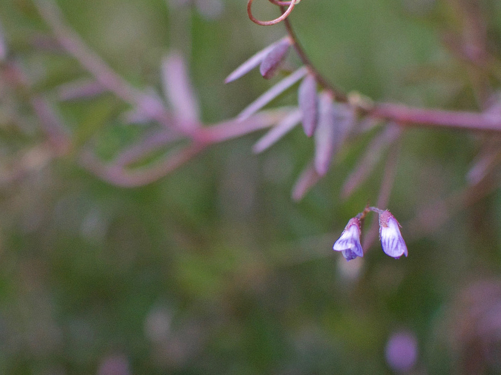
Query: What is the distance between the camera and the pale purple flower near column 391, row 235 in millimetres?
Result: Around 96 millimeters
Query: Need the pointed leaf near column 324, row 134's length. Use millimetres.
Result: Around 12 millimeters
